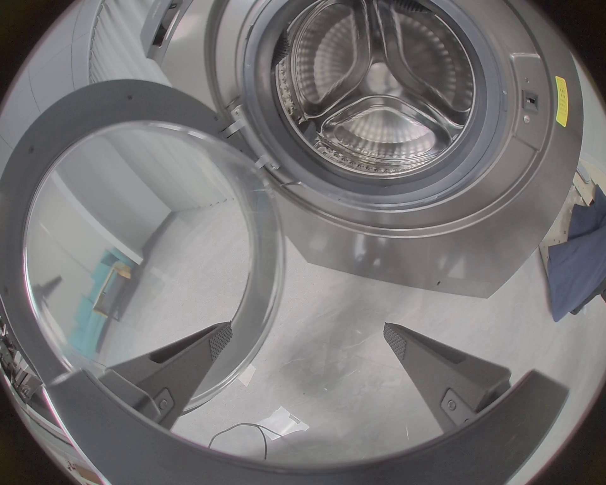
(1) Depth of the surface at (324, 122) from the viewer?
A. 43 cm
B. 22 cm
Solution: A
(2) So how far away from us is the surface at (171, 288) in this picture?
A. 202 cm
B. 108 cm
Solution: B
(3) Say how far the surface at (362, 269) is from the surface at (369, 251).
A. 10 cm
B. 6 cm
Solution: A
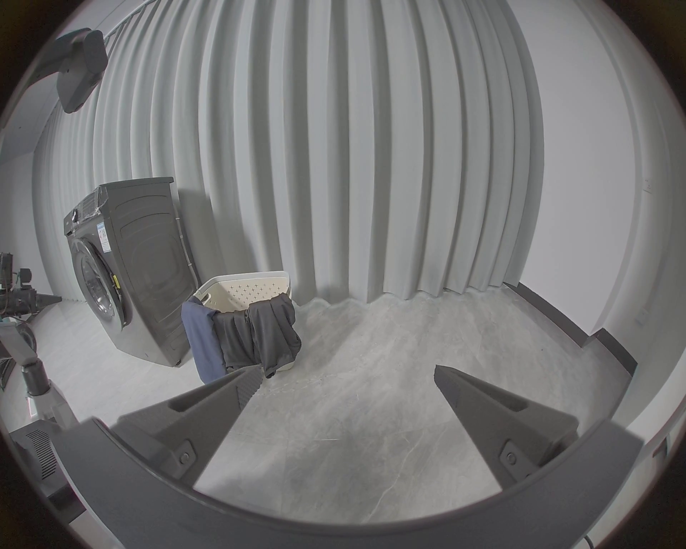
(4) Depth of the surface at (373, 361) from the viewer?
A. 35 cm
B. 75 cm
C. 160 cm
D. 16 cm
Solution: B
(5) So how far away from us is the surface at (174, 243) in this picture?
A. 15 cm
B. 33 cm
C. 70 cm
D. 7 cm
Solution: C
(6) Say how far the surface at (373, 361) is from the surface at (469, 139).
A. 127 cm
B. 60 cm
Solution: A
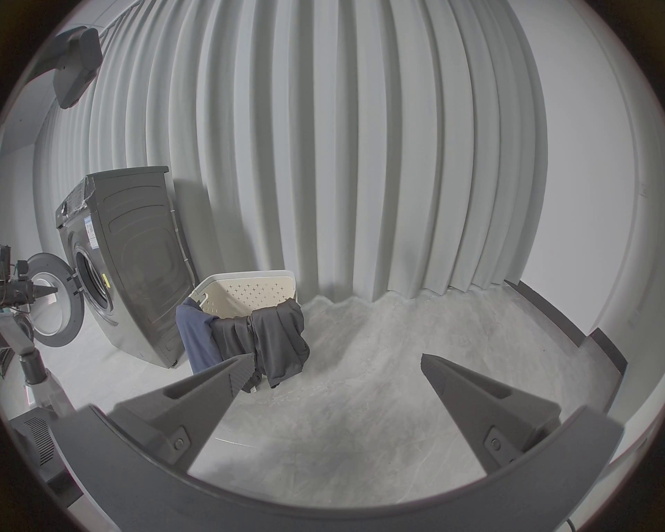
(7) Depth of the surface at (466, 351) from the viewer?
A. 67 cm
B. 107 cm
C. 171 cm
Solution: A
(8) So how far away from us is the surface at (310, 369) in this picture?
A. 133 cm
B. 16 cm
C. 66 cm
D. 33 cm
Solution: C
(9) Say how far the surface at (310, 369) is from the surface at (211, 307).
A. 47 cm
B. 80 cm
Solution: A
